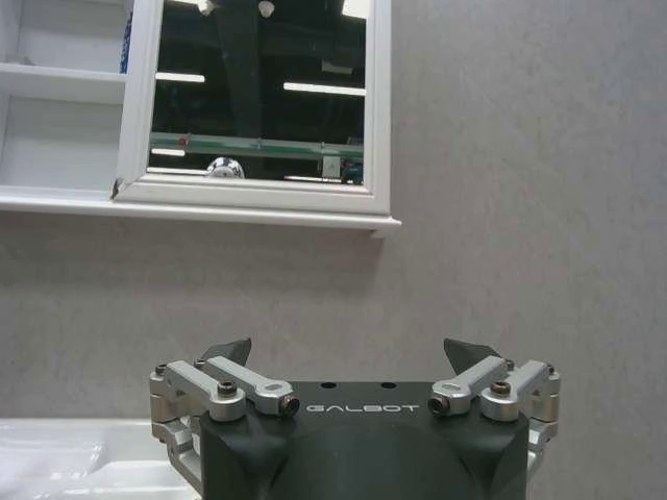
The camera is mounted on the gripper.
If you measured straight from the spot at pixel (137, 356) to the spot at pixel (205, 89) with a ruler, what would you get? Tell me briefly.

Looks like 51.5 cm.

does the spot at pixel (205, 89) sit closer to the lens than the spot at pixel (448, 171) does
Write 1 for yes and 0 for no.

1

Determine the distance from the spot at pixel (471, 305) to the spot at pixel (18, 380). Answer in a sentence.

I'd say 88.1 cm.

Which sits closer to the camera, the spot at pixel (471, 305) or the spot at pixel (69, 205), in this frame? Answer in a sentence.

Pretty sure it's the spot at pixel (69, 205).

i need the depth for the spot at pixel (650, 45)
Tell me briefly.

96.2 cm or so.

